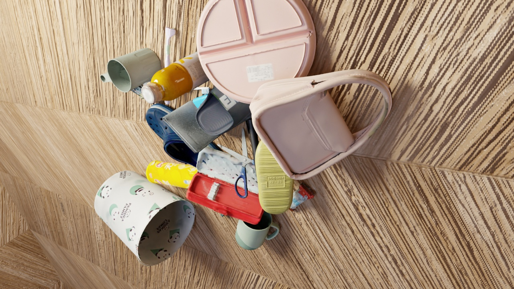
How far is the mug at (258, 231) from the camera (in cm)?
98.9
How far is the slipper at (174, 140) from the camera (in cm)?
97.8
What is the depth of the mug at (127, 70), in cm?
92.8
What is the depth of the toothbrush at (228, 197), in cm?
103.3
